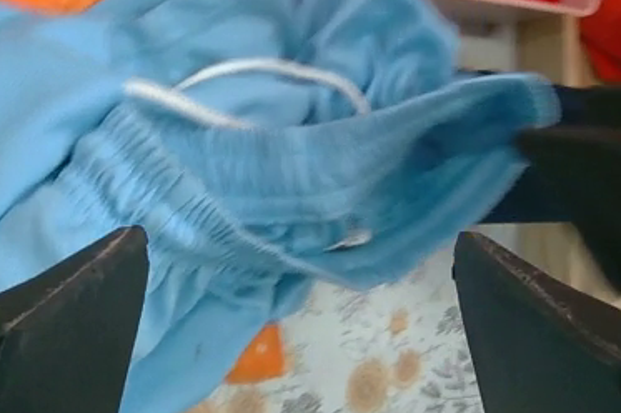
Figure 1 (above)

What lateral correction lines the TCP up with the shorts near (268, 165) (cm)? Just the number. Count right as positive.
-1.7
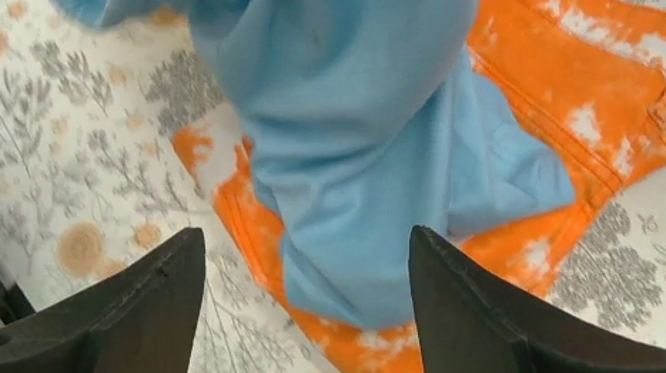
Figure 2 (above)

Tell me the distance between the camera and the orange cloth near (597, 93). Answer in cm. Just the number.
31.4
